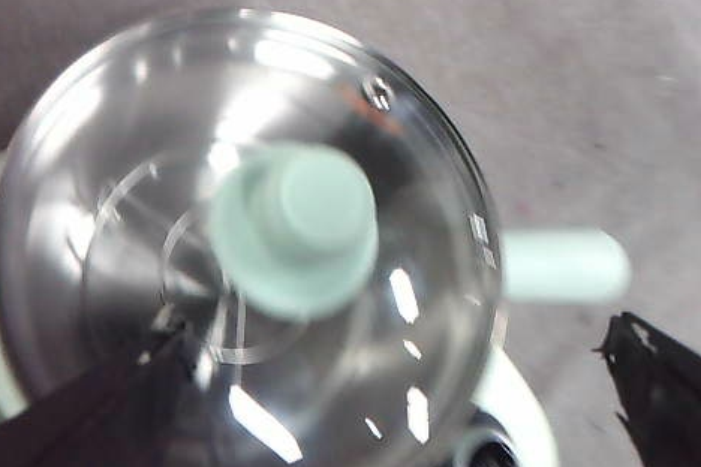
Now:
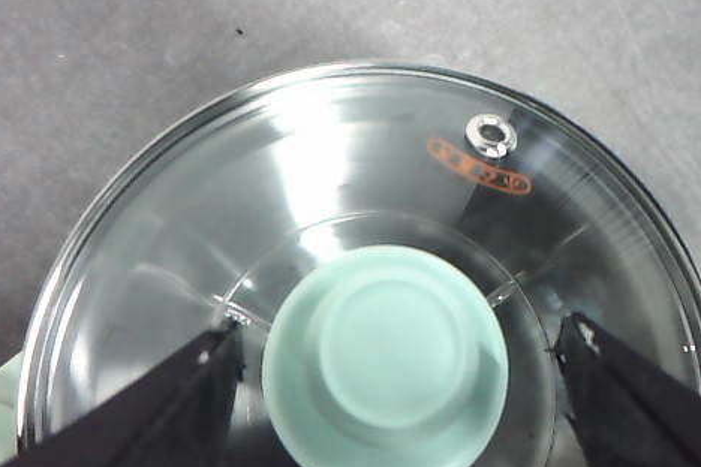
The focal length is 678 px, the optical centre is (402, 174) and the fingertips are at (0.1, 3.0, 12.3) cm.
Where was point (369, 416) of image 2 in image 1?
[309, 237]
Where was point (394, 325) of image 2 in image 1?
[327, 184]
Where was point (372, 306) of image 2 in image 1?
[315, 170]
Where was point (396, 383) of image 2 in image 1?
[326, 218]
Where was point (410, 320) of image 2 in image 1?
[337, 183]
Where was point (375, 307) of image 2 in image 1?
[317, 171]
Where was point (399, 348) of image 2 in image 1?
[329, 198]
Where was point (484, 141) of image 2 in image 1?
[375, 96]
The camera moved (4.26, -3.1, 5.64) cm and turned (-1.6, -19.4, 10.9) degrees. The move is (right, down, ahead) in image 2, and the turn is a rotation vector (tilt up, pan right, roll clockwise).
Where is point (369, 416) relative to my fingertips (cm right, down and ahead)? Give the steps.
In image 1: (309, 237)
Lens distortion: small
Corrected for the turn = (309, 237) rotated by (1.6, 19.4, -10.9) degrees = (552, 213)
Parallax in y = 213 - 416 = -203 px
Pixels from centre = 213 - 174 = 39 px
Depth = (focal length * move down - pixels from centre * move ahead) / parallax = (678 * (-3.1) - 39 * 5.64) / (-203) = (-2101.8 - 219.96) / (-203) = -2321.76 / (-203) = 11.4 cm
Right of the camera = (x - centre x) * depth / focal length = (369 - 402) * 11.4 / 678 = -0.6 cm
Down from the camera = (y - centre y) * depth / focal length = (416 - 174) * 11.4 / 678 = 4.1 cm
From the fingertips = (right, down, depth) - fingertips = (-0.6, 4.1, 11.4) - (0.1, 3.0, 12.3) = (-0.7, 1.1, -0.9) cm
If I closed now, would that point be between the fingertips? yes
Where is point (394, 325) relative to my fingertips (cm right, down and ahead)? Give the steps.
In image 1: (327, 184)
Lens distortion: small
Corrected for the turn = (327, 184) rotated by (1.6, 19.4, -10.9) degrees = (560, 157)
Parallax in y = 157 - 325 = -168 px
Pixels from centre = 157 - 174 = -17 px
Depth = (focal length * move down - pixels from centre * move ahead) / parallax = (678 * (-3.1) - (-17) * 5.64) / (-168) = (-2101.8 - (-95.88)) / (-168) = -2005.92 / (-168) = 11.9 cm
Right of the camera = (x - centre x) * depth / focal length = (394 - 402) * 11.9 / 678 = -0.1 cm
Down from the camera = (y - centre y) * depth / focal length = (325 - 174) * 11.9 / 678 = 2.7 cm
From the fingertips = (right, down, depth) - fingertips = (-0.1, 2.7, 11.9) - (0.1, 3.0, 12.3) = (-0.2, -0.3, -0.4) cm
If I closed now, would that point be between the fingertips? yes
